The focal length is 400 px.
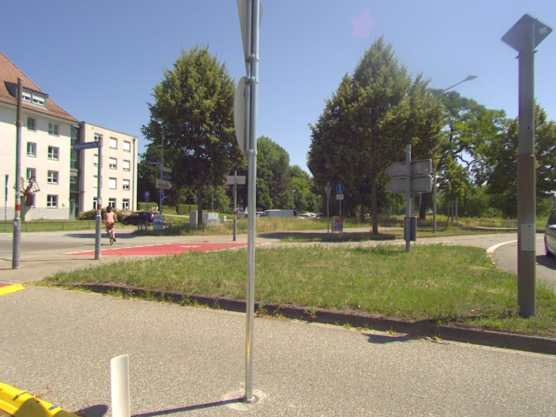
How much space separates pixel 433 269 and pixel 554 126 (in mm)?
34461

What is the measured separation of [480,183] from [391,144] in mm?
20430

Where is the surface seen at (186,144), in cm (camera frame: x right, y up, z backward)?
(-582, 396, -2528)

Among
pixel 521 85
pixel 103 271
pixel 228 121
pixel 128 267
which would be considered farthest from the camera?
pixel 228 121

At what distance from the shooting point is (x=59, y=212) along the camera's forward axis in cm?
4583

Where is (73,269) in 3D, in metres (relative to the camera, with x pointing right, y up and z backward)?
(-5.07, -1.48, -9.80)

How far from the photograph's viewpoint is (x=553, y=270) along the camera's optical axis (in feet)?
35.5

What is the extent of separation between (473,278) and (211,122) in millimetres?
20368

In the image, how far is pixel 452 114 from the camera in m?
39.7

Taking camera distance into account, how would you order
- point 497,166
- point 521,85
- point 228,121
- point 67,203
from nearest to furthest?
point 521,85 → point 228,121 → point 497,166 → point 67,203

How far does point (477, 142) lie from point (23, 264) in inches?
1462

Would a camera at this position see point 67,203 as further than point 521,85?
Yes

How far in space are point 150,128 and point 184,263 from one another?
674 inches

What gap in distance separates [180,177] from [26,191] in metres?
21.4

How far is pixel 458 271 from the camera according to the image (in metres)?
9.16

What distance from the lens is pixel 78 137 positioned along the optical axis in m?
49.7

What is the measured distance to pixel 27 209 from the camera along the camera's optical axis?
38328 millimetres

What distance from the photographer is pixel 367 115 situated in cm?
2342

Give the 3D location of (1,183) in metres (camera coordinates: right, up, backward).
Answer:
(-27.72, 2.41, -38.96)

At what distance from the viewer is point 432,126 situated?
23561 mm

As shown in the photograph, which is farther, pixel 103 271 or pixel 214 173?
pixel 214 173

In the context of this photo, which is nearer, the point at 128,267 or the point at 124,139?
the point at 128,267

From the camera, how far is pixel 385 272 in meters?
8.55
